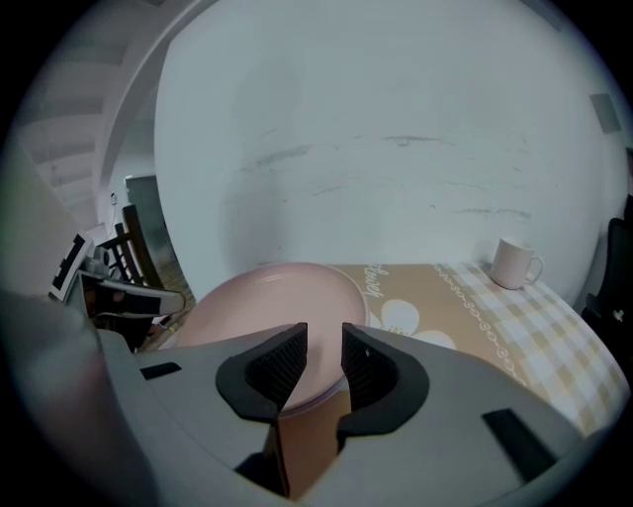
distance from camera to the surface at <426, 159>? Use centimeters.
about 25.3 centimeters
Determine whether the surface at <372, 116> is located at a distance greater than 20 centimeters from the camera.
yes
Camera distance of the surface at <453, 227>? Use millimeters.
about 286 millimeters
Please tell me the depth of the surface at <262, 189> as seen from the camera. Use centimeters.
about 36.6 centimeters
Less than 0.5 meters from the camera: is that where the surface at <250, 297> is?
yes
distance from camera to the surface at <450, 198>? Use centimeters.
about 26.7 centimeters
